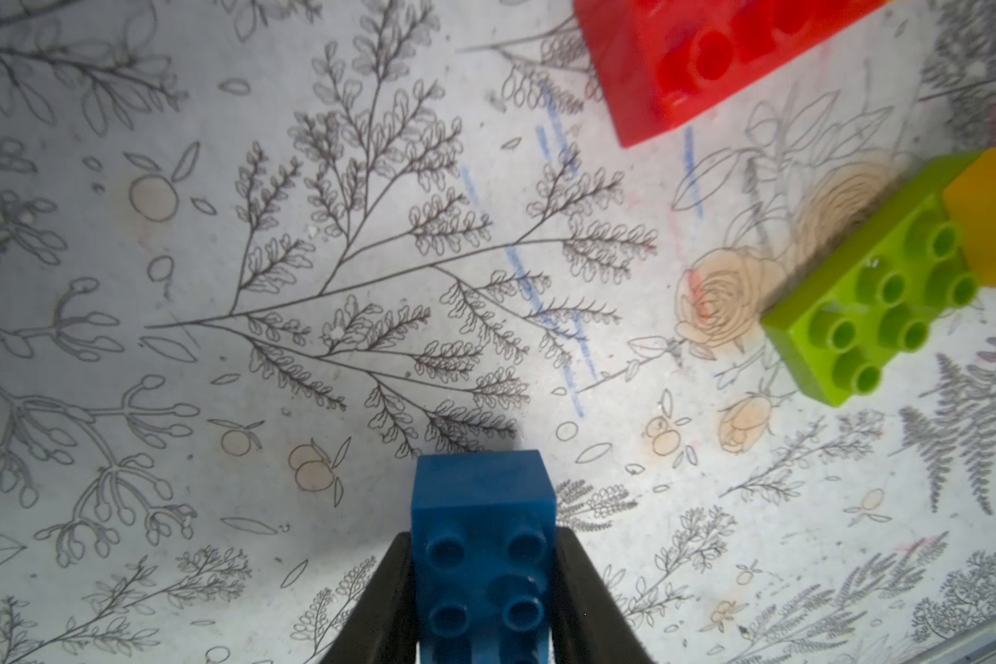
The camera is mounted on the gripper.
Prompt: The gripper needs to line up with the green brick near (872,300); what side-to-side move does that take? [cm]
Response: 10.0cm right.

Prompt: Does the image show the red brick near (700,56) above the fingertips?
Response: Yes.

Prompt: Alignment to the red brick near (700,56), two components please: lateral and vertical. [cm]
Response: 4.0cm right and 10.0cm up.

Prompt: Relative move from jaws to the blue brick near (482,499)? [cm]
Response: 0.0cm right, 2.3cm up and 0.6cm back.

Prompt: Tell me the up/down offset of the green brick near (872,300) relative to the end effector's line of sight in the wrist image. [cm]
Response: 5.2cm up.

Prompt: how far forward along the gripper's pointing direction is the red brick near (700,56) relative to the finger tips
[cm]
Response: About 2.0cm.

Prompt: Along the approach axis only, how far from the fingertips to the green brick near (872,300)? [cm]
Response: About 2.6cm.

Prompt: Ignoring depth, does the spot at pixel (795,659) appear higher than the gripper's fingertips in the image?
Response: No.

